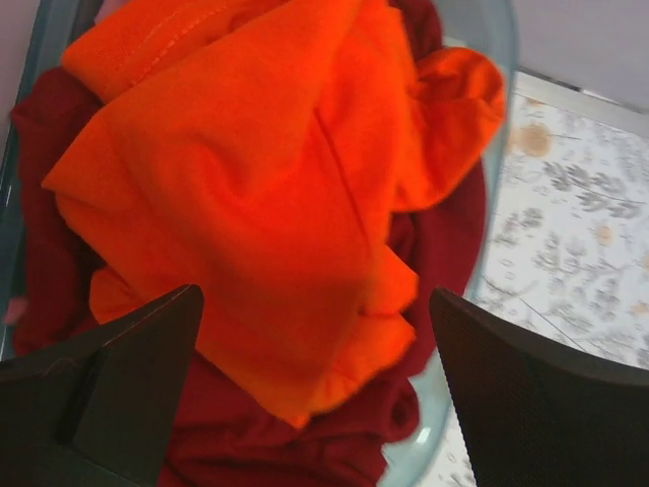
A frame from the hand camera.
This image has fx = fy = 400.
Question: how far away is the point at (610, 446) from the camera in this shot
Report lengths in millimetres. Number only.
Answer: 58

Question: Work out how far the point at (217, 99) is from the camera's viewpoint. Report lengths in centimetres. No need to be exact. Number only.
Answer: 16

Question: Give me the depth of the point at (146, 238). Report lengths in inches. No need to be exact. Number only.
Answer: 7

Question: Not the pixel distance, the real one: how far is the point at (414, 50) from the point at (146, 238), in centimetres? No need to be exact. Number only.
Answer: 20

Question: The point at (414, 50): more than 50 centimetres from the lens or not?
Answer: nope

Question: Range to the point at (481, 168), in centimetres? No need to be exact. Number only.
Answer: 23

